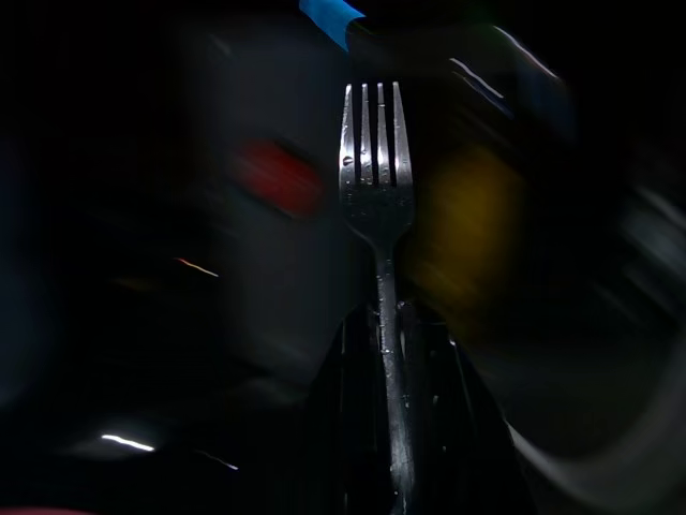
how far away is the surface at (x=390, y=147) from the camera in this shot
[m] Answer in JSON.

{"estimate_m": 0.127}

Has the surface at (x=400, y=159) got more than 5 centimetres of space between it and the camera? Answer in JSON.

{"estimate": true}

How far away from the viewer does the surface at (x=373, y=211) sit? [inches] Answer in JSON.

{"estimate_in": 4.7}

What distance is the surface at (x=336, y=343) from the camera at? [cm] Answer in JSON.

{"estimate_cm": 9.2}

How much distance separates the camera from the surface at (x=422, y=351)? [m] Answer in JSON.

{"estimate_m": 0.086}

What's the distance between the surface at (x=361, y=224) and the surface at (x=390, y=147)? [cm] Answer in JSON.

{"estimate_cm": 2.7}

